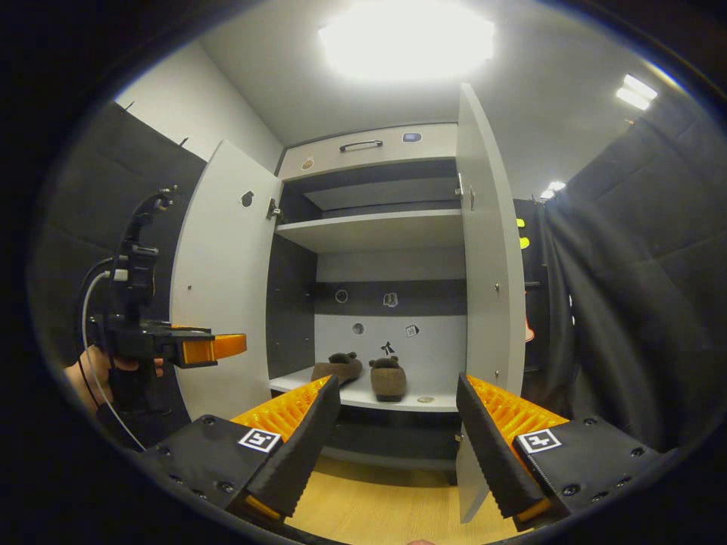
Measure how far pixel [353, 341] and pixel [319, 313] are from each other. Measure in centimeters. Digits only.
16.9

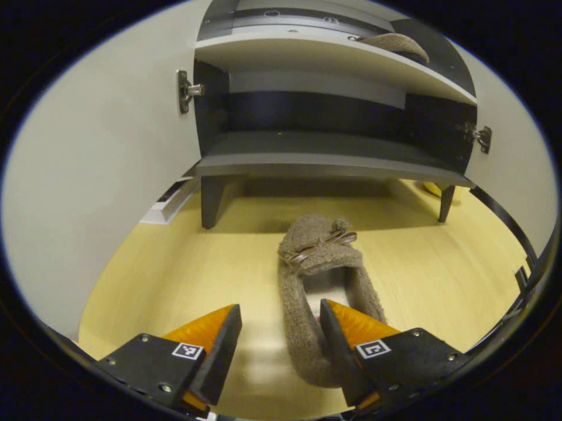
Measure how far pixel [318, 75] and pixel [355, 272] are from each other. Measure in centimeters. Digits only.
47.5

